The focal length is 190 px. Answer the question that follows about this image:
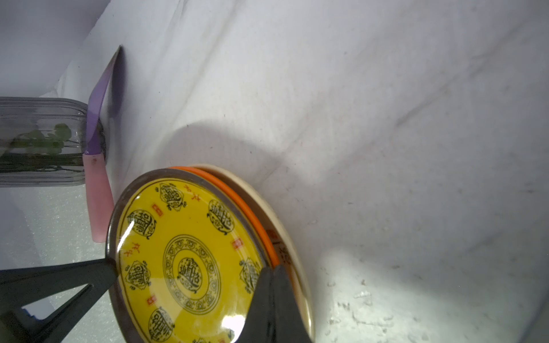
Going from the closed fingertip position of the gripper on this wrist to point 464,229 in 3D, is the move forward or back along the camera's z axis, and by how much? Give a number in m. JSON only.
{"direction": "back", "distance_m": 0.020}

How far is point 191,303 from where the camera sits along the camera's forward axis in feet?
0.462

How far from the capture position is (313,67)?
0.101 meters

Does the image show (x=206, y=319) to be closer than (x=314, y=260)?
No

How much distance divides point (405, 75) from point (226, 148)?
109mm

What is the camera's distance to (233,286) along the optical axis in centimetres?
12.1

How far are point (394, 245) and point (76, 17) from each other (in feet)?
1.361

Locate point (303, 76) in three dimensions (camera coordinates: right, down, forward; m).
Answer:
(0.018, -0.047, 0.104)

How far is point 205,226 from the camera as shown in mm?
126

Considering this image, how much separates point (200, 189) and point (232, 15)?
0.353ft

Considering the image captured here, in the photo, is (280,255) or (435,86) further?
(280,255)

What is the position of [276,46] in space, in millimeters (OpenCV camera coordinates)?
(3, -66, 112)

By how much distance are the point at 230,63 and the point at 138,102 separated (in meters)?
0.134

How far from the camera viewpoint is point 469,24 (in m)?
0.070

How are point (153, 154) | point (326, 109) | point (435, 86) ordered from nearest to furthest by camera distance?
1. point (435, 86)
2. point (326, 109)
3. point (153, 154)

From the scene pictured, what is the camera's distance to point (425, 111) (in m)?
0.078

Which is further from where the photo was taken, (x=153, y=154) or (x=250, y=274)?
(x=153, y=154)

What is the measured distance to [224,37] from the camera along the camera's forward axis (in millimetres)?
132

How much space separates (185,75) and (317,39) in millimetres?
110

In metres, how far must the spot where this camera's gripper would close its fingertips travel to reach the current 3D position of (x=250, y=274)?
0.021

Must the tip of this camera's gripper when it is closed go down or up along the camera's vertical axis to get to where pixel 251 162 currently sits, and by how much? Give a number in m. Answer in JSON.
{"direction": "up", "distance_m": 0.055}

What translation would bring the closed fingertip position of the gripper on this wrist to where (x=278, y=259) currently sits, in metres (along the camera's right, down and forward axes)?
(0.003, -0.007, 0.003)

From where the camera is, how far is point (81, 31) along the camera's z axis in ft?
0.882

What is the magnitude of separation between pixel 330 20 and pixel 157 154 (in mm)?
176

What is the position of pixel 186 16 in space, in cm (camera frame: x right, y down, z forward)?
(-6.7, -11.3, 15.2)

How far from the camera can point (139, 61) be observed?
7.70 inches

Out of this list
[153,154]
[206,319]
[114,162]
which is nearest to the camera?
[206,319]
